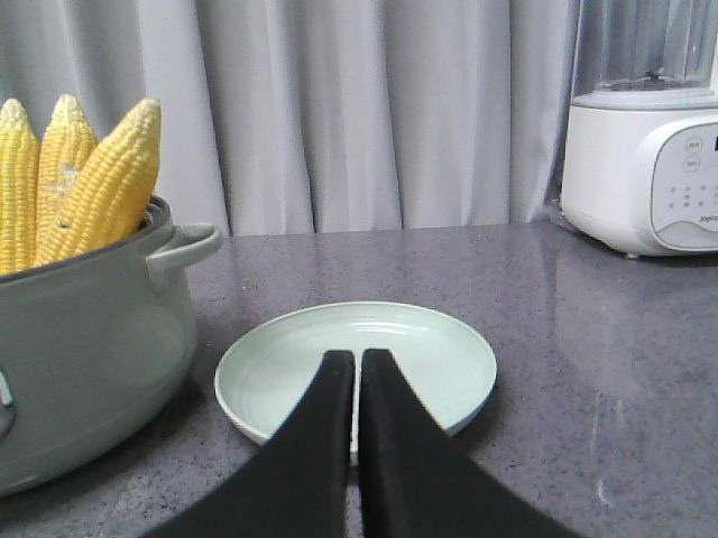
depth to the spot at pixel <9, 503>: 320mm
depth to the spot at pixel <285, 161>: 774mm
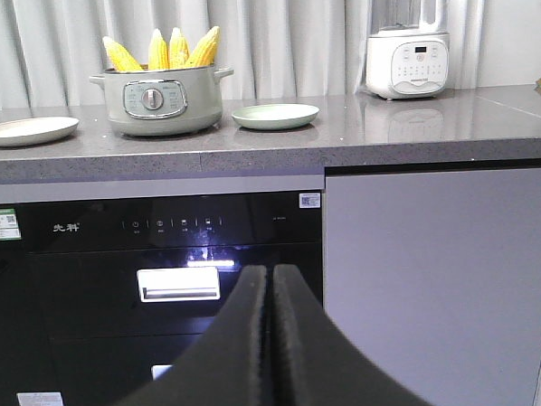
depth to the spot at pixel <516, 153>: 800mm
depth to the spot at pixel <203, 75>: 901mm
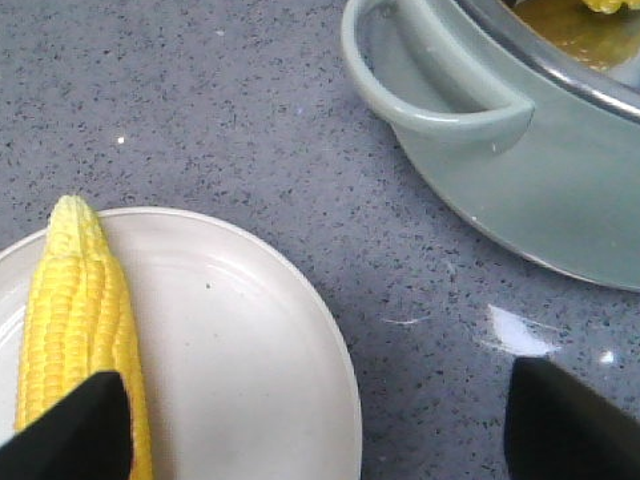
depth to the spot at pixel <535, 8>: 314mm
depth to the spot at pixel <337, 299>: 309mm
